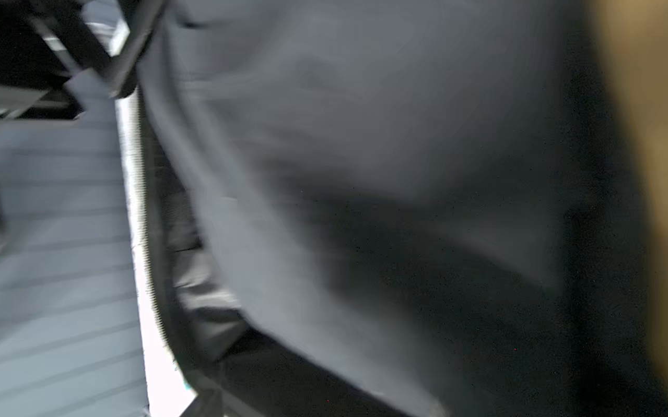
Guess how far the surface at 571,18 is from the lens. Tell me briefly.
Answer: Close to 6.3 centimeters.
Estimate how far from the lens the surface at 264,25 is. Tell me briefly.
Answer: Close to 9.9 centimeters.
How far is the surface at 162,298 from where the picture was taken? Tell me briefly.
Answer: Depth: 26.6 centimeters.
